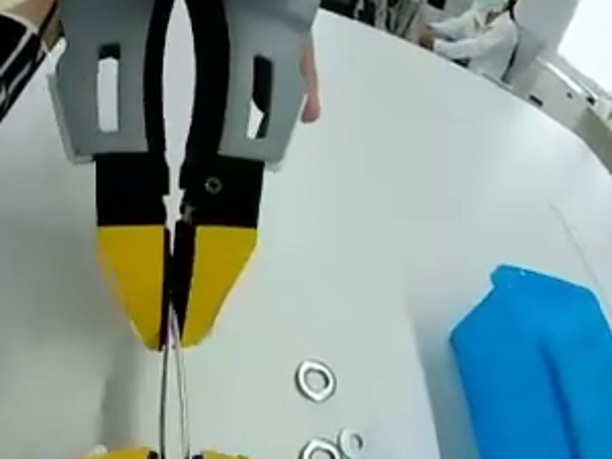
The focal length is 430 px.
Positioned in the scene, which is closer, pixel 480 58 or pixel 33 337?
pixel 33 337

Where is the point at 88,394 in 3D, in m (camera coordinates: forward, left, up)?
(0.136, 0.078, -0.062)

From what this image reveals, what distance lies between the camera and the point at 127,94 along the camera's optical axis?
111 millimetres

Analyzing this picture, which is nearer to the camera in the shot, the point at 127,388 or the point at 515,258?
the point at 127,388

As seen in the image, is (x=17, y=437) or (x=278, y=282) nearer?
(x=17, y=437)

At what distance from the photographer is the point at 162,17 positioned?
0.116 m

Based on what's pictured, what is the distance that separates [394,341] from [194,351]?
0.107m

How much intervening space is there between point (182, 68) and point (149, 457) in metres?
0.331

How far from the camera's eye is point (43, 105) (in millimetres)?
244

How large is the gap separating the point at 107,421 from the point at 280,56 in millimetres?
140

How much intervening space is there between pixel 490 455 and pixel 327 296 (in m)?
0.123

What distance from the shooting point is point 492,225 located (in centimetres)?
36.4

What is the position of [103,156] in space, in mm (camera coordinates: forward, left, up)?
(112, 57, 22)

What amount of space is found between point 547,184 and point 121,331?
1.884ft

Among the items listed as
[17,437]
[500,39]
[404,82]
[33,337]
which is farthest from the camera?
[500,39]

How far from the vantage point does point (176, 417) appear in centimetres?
14.6

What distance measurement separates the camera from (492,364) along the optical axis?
0.204m

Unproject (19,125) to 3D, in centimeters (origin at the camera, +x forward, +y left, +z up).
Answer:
(22.1, 17.4, 7.0)

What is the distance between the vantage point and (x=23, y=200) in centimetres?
18.4

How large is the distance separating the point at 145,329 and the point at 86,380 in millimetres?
39

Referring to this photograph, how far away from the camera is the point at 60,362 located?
13.9 cm

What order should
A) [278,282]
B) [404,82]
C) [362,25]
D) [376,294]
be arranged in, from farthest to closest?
[362,25] → [404,82] → [376,294] → [278,282]

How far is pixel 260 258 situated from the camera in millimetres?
222
